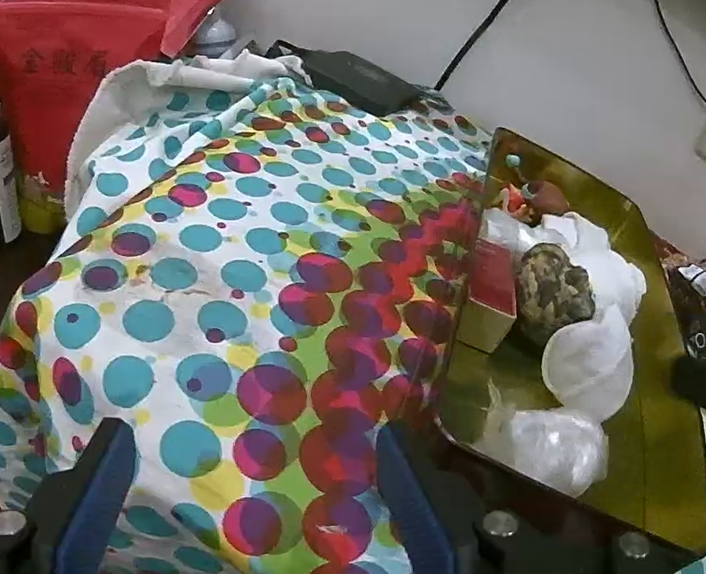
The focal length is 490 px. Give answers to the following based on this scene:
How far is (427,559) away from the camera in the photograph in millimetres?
80

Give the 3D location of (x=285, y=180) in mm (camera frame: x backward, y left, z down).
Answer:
(-335, 46, -75)

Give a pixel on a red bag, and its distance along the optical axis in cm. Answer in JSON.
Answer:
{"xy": [59, 82], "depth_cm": 33.2}

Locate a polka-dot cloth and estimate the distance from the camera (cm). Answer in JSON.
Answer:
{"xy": [199, 319], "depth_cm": 22.2}

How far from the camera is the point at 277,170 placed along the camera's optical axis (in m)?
0.341

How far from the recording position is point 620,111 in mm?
472

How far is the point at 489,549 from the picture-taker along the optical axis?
0.073 meters

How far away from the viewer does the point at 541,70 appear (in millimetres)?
485

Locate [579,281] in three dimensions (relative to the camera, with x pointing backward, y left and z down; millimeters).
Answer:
(-258, -132, -4)

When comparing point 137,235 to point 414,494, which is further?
point 137,235

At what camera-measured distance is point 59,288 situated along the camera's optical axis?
0.678 ft

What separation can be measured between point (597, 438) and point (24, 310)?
0.918ft

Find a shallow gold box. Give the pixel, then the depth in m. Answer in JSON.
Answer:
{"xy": [650, 422], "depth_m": 0.252}

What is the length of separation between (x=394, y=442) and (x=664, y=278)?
0.296m

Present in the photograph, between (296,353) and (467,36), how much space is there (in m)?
0.446

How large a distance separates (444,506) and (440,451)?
71 millimetres

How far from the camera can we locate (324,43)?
0.554 meters

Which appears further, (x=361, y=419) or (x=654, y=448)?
(x=654, y=448)

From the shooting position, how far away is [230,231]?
0.277 metres

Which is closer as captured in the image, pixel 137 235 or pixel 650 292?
pixel 137 235

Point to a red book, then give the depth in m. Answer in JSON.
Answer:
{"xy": [490, 279], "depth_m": 0.258}

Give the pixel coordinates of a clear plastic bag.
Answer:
(551, 446)
